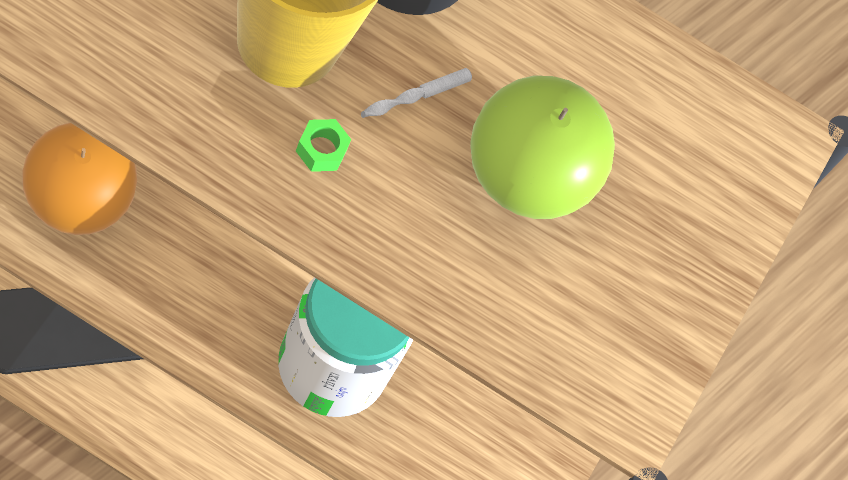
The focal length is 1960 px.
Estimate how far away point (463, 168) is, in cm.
111.6
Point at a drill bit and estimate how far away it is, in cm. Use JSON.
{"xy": [420, 92], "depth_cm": 112.2}
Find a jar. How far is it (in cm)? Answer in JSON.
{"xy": [337, 353], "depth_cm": 122.9}
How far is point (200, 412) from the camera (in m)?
1.598
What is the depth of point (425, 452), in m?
1.336
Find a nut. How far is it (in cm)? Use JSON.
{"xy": [329, 133], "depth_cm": 109.9}
